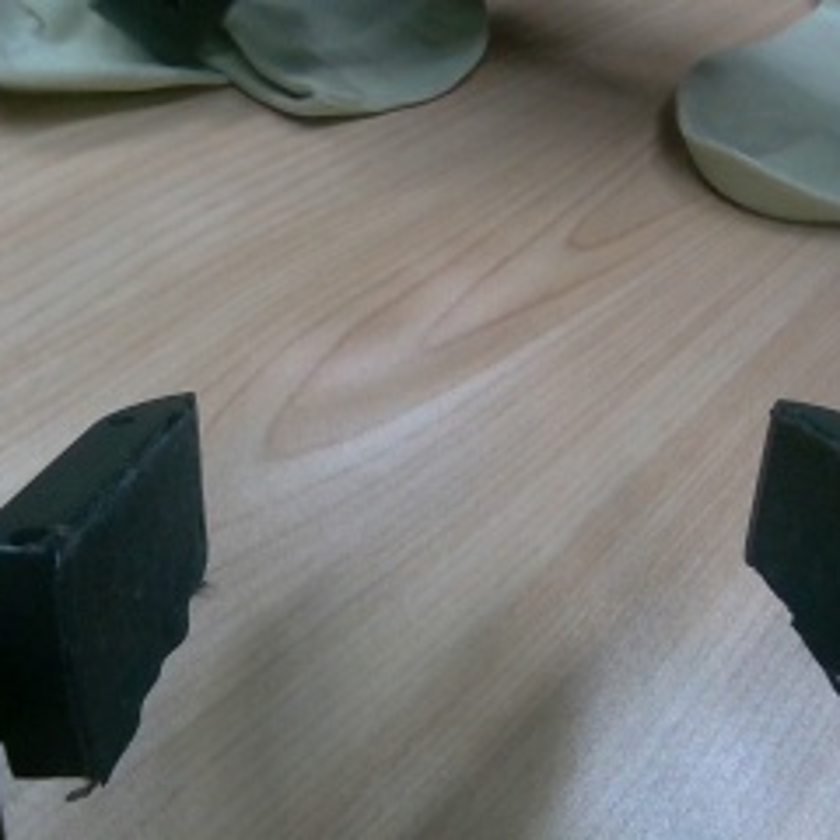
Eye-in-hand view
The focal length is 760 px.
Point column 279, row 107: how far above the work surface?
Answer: Its height is 0.0 inches.
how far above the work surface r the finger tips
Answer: I'd estimate 0.9 inches.
